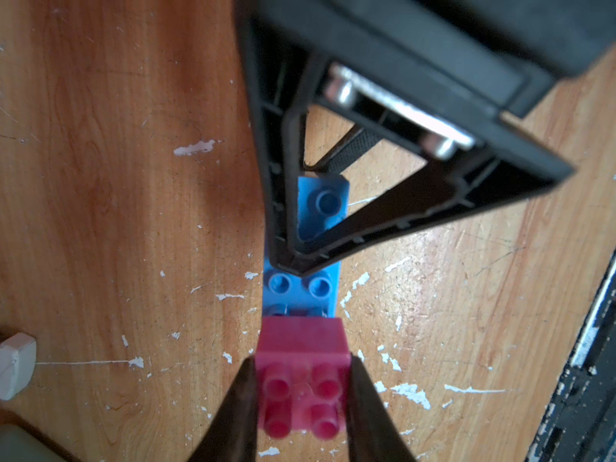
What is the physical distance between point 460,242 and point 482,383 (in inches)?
4.75

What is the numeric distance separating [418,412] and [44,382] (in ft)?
1.06

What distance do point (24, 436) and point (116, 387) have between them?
0.311ft

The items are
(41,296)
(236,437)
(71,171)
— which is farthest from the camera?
(41,296)

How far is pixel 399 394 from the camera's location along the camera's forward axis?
0.736 feet

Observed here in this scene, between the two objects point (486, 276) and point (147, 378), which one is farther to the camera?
point (147, 378)

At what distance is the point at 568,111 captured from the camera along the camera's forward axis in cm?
16.6

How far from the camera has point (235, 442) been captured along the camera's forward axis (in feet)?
0.21

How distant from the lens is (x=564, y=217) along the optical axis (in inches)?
7.27

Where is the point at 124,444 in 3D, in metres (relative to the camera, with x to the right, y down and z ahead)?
(-0.170, 0.184, 0.238)

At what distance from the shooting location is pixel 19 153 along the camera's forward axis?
0.544ft

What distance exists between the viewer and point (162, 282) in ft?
0.64

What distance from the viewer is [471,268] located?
0.636 feet

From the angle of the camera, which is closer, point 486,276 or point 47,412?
point 486,276

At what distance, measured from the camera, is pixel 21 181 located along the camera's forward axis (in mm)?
171

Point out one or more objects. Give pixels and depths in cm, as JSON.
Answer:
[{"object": "light blue brick", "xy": [301, 300], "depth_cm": 10.4}, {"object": "pink brick", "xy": [303, 337], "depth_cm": 8.9}]

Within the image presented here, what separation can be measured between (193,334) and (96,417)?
0.416ft

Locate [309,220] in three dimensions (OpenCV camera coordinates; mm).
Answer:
(1, -4, 97)
